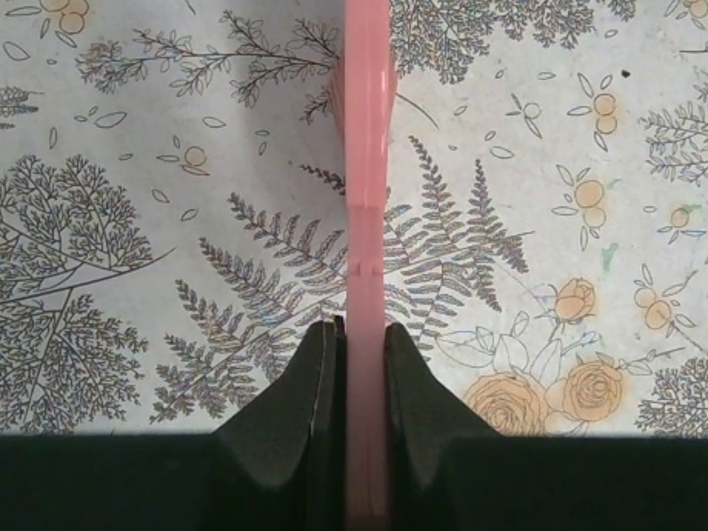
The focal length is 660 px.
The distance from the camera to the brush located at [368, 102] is 0.141 metres.
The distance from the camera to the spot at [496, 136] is 0.259 metres.
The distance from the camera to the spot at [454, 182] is 0.259 metres.
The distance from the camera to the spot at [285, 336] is 0.256 metres.
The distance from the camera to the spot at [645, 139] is 0.268 metres.
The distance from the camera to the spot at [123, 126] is 0.239 metres.
